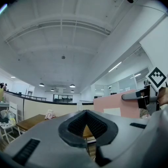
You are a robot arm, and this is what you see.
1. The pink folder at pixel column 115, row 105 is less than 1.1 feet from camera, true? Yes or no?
Yes.
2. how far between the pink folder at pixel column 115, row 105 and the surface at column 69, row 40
9.2 feet.
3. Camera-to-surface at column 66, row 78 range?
17.2 feet.
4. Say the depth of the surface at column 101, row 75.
7.2 feet.
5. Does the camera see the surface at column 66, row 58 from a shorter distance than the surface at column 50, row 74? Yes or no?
Yes.
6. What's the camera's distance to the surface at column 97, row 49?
7.5 feet.
